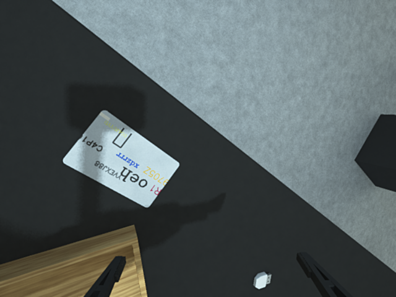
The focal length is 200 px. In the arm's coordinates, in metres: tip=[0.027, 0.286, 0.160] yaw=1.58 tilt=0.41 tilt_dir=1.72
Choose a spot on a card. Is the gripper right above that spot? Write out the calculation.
Card: pixel (121, 159)
Spot straight below the gripper: (169, 198)
Offset right in the picture ~ -0.043 m
Offset up in the picture ~ 0.045 m
Picture right, in the arm's axes = (cos(yaw), sin(yaw)) = (cos(1.58), sin(1.58)) = (-0.009, 1.000)
Picture up, in the arm's axes = (-sin(yaw), cos(yaw)) = (-1.000, -0.009)
Move = offset right * picture right + offset up * picture up = -0.043 * (-0.009, 1.000) + 0.045 * (-1.000, -0.009) = (-0.045, -0.043) m
New position = tip + move = (0.027, 0.286) + (-0.045, -0.043) = (-0.018, 0.243) m
Length of the move = sqrt((-0.045)**2 + (-0.043)**2) = 0.062 m
Lined up (within 0.02 m)? 0.062 >= 0.02, so no
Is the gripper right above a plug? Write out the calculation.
Plug: pixel (262, 279)
Spot straight below the gripper: (169, 198)
Offset right in the picture ~ 0.125 m
Offset up in the picture ~ -0.144 m
Picture right, in the arm's axes = (cos(yaw), sin(yaw)) = (cos(1.58), sin(1.58)) = (-0.009, 1.000)
Picture up, in the arm's axes = (-sin(yaw), cos(yaw)) = (-1.000, -0.009)
Move = offset right * picture right + offset up * picture up = 0.125 * (-0.009, 1.000) + (-0.144) * (-1.000, -0.009) = (0.143, 0.126) m
New position = tip + move = (0.027, 0.286) + (0.143, 0.126) = (0.170, 0.412) m
Length of the move = sqrt(0.143**2 + 0.126**2) = 0.191 m
Lined up (within 0.02 m)? 0.191 >= 0.02, so no
